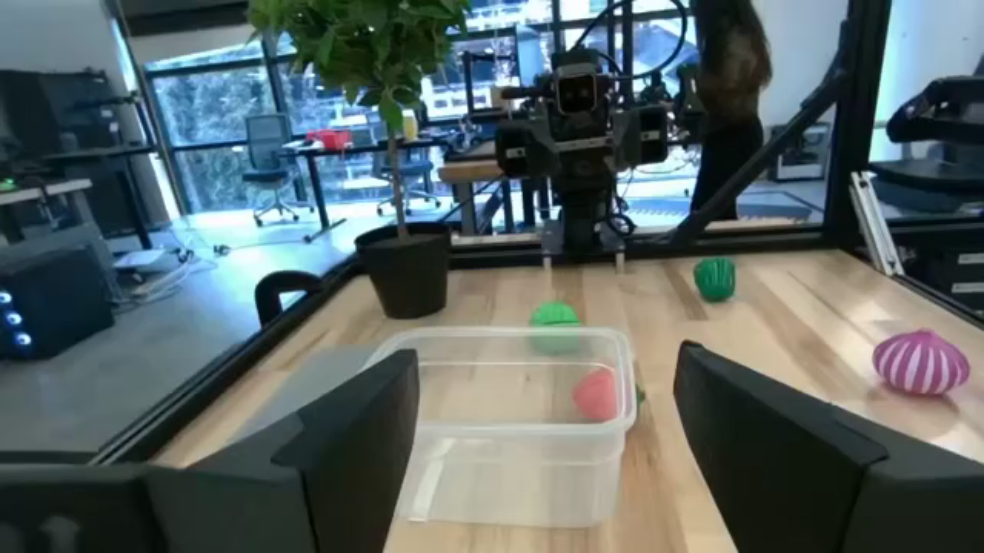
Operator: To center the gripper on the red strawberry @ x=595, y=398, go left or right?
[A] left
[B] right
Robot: [B]
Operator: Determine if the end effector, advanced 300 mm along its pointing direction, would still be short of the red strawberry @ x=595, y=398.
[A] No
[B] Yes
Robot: [A]
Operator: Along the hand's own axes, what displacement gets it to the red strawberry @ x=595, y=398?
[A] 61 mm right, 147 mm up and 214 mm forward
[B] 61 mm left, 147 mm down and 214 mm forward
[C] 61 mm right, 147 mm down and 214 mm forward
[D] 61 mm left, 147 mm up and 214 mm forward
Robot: [C]
